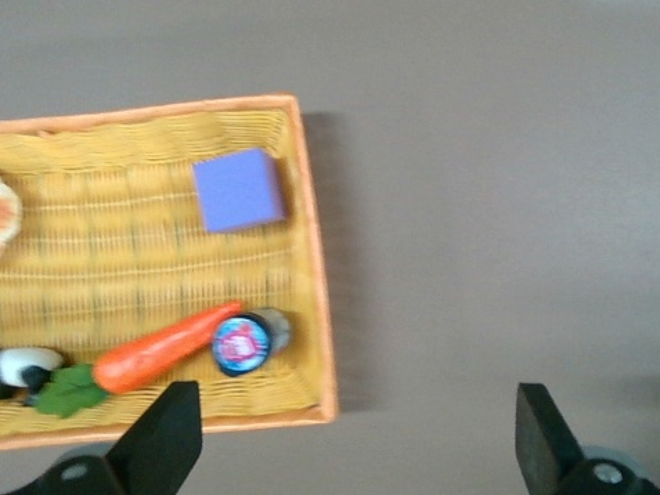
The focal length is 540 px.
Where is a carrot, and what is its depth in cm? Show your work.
Position in the image: (130, 365)
Endpoints: (97, 383), (240, 311)
Size in the image = √((240 − 97)² + (383 − 311)²) = 160 px
Physical size ≈ 13.8 cm
Distance = focal length × physical size ÷ size in the image = 540 × 13.8 ÷ 160 = 46.6 cm
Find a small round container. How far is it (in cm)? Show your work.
Position in the image: (246, 338)
Endpoints: (242, 315), (260, 366)
Size in the image = √((260 − 242)² + (366 − 315)²) = 54 px
Physical size ≈ 4.3 cm
Distance = focal length × physical size ÷ size in the image = 540 × 4.3 ÷ 54 = 43.0 cm
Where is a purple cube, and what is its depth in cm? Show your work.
Position in the image: (238, 184)
Endpoints: (198, 198), (279, 182)
Size in the image = √((279 − 198)² + (198 − 182)²) = 83 px
Physical size ≈ 7.0 cm
Distance = focal length × physical size ÷ size in the image = 540 × 7.0 ÷ 83 = 45.5 cm
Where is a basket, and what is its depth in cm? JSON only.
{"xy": [112, 260], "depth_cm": 51.6}
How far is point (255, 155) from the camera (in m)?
0.455
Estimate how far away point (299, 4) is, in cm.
53.3
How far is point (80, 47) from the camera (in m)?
0.535
